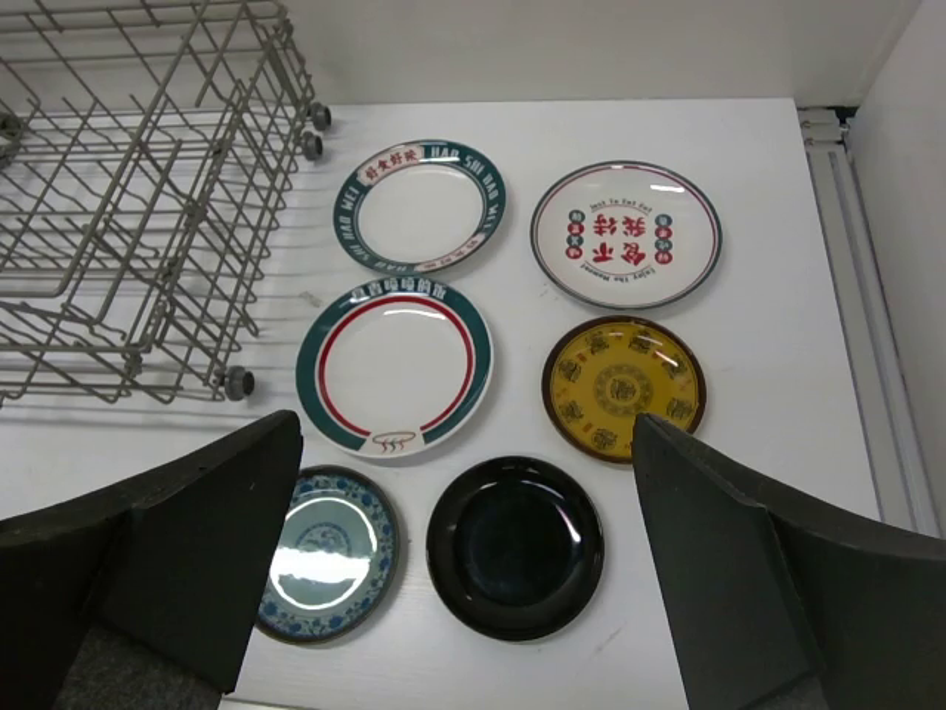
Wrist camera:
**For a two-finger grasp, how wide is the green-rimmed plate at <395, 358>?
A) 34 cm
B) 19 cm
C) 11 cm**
B

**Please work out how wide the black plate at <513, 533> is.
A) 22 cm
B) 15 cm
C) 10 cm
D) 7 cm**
B

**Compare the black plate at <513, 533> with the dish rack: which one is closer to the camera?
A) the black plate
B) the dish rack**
A

